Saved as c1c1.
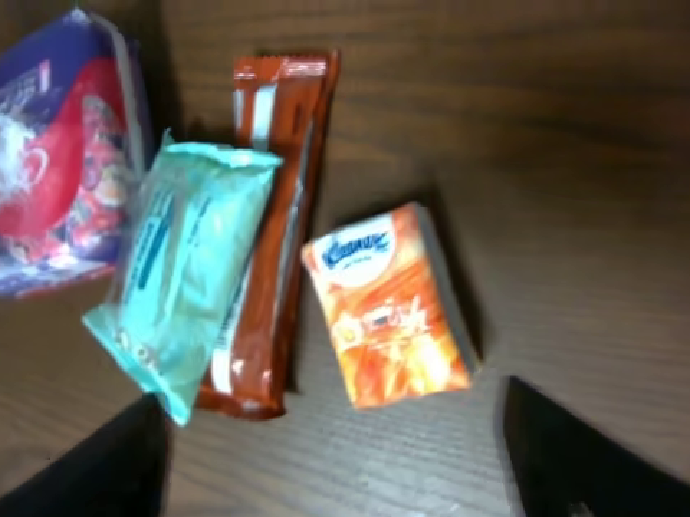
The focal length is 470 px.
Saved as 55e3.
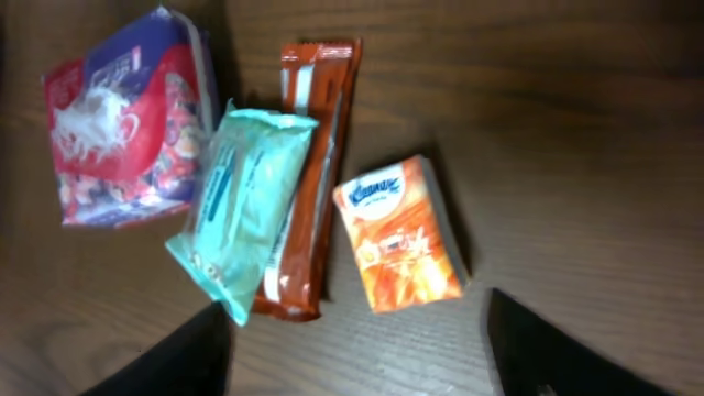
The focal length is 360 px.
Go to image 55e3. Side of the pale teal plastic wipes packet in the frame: left.
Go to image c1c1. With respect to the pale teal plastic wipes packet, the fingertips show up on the right side of the frame.
